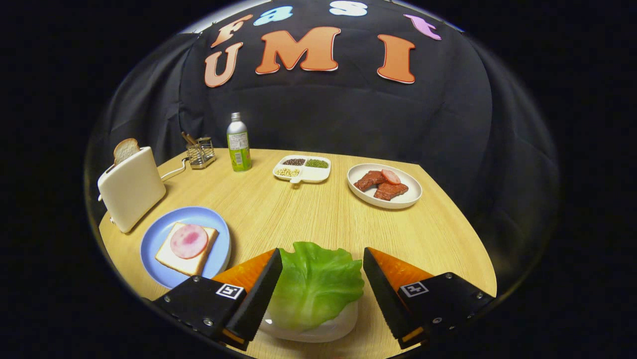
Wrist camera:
Q1. i need the depth for the spot at (329, 234)
A rough figure will do.
A1. About 272 millimetres.

Q2. For the leafy greens seen at (315, 281) and the wooden table seen at (309, 214), whose distance to the camera is larger?
A2. The wooden table.

Q3. How much more distant from the viewpoint is the spot at (454, 154) than the spot at (206, 202)? A rough figure will do.
A3. About 242 millimetres.

